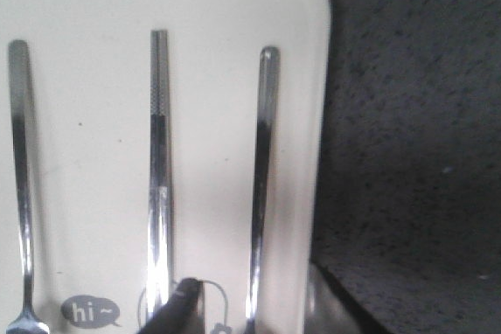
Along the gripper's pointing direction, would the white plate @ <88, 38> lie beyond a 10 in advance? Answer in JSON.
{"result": false}

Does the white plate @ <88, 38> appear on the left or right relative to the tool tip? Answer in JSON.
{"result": "left"}

